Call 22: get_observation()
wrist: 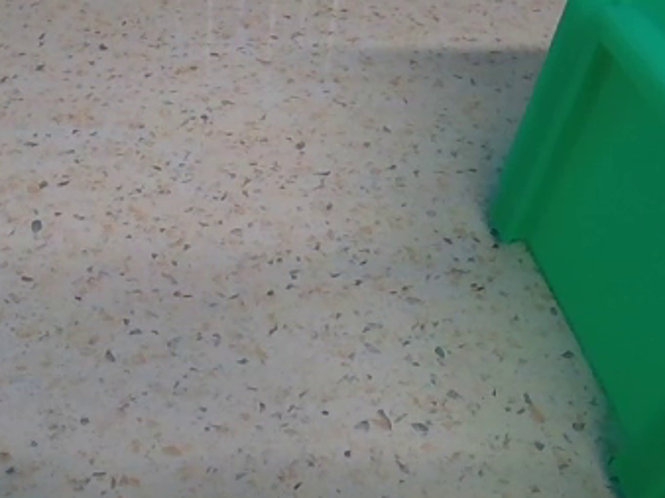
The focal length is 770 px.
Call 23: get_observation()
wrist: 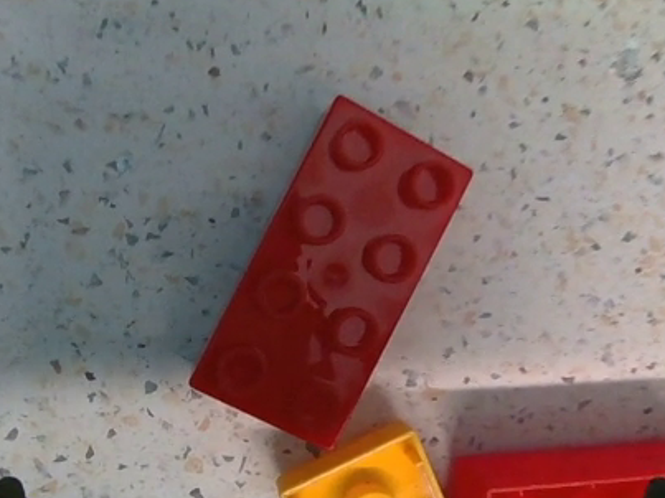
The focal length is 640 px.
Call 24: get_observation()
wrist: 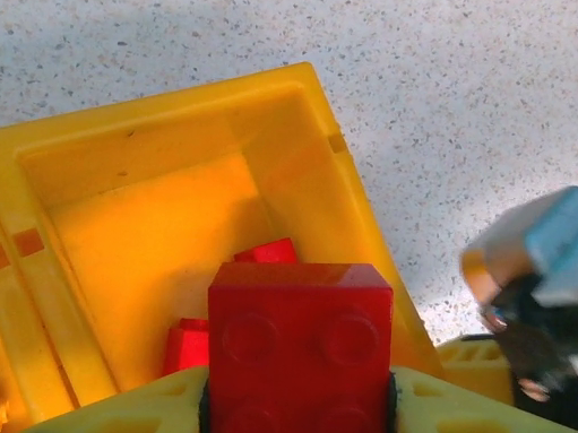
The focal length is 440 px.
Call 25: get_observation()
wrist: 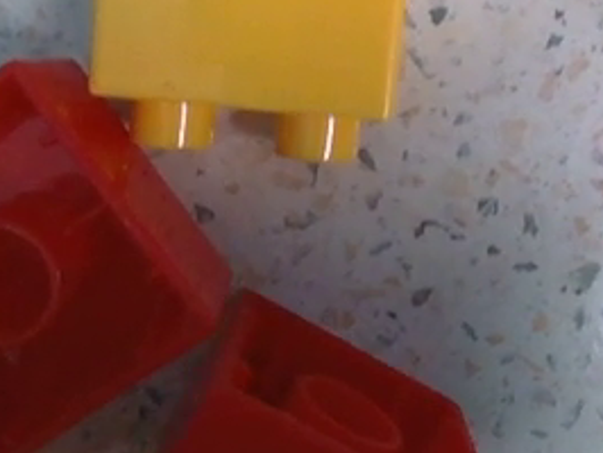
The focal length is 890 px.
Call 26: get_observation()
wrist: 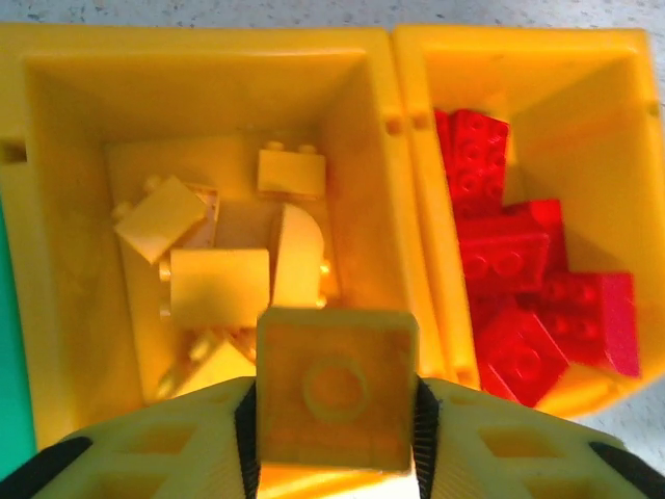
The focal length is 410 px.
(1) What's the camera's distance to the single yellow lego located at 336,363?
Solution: 7.9 cm
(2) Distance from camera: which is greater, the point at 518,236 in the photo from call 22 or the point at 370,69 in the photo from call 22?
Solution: The point at 370,69 in the photo from call 22
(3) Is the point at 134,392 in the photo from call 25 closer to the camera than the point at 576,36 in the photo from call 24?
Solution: Yes
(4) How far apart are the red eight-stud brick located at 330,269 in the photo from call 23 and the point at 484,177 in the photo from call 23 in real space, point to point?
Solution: 4.8 cm
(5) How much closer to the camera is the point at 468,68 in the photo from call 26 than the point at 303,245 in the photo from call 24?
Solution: 5.0 cm
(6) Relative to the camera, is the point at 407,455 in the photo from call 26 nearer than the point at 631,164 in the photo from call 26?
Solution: Yes
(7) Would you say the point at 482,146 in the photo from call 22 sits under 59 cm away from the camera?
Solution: Yes
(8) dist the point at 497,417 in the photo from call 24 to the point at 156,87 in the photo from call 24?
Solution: 21.4 cm
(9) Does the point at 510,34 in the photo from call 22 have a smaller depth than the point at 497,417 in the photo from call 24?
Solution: No
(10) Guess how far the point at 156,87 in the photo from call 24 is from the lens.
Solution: 22.9 cm
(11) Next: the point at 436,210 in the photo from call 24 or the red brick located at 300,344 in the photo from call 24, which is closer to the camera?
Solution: The red brick located at 300,344 in the photo from call 24
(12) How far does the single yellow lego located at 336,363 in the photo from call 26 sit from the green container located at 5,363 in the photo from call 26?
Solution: 8.8 cm
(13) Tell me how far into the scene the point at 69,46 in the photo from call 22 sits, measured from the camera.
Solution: 30.6 cm
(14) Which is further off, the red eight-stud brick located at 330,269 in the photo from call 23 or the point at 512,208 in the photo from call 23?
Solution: The point at 512,208 in the photo from call 23
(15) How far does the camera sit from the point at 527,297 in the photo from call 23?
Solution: 15.2 cm
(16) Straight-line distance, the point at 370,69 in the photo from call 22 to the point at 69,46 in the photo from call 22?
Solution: 12.1 cm
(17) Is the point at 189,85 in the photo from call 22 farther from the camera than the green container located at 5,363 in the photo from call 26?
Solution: Yes
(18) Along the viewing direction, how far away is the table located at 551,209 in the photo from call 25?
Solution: 10.8 cm
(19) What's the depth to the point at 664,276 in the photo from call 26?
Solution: 17.1 cm
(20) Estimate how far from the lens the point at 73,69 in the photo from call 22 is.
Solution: 29.3 cm
